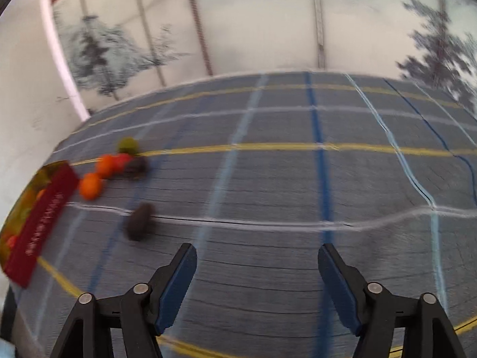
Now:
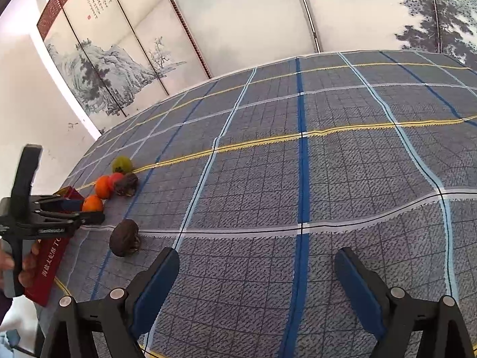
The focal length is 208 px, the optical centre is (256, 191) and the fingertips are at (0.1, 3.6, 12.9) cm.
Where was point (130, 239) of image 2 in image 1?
[145, 224]
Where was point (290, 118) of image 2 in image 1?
[305, 129]
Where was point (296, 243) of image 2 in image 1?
[322, 237]
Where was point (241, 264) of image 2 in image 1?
[274, 253]
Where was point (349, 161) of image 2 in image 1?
[360, 175]
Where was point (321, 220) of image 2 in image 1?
[341, 220]
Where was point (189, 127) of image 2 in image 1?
[201, 120]
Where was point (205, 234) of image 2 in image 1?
[232, 224]
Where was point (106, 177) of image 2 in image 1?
[110, 157]
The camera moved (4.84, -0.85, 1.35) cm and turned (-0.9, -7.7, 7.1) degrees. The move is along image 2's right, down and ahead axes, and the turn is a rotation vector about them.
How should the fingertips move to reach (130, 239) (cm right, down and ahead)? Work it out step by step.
Match in image 1: (145, 224)
Lens distortion: too large to triangulate
Depth by eye: about 16.3 cm
Right of the camera: about -11.6 cm
Down from the camera: about 4.5 cm
Offset = (right, down, depth) - fingertips = (-11.6, 4.5, 16.3) - (0.1, 3.6, 12.9) = (-11.7, 0.9, 3.4) cm
If I closed now, would that point be between the fingertips? no
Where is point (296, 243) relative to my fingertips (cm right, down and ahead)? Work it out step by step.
Match in image 1: (322, 237)
Lens distortion: small
With the camera's turn undone = (322, 237) rotated by (0.9, 7.7, -7.1) degrees = (359, 225)
Disparity in x = 359 - 296 = 63 px
Pixels from centre = 359 - 256 = 103 px
Depth = (focal length * move right - pixels from centre * move ahead) / disparity = (208 * 4.84 - 103 * 1.35) / 63 = (1006.72 - 139.05) / 63 = 867.67 / 63 = 13.8 cm
Right of the camera: about 2.8 cm
Down from the camera: about 3.6 cm
Offset = (right, down, depth) - fingertips = (2.8, 3.6, 13.8) - (0.1, 3.6, 12.9) = (2.7, 0.0, 0.9) cm
If I closed now, would that point be between the fingertips? maybe
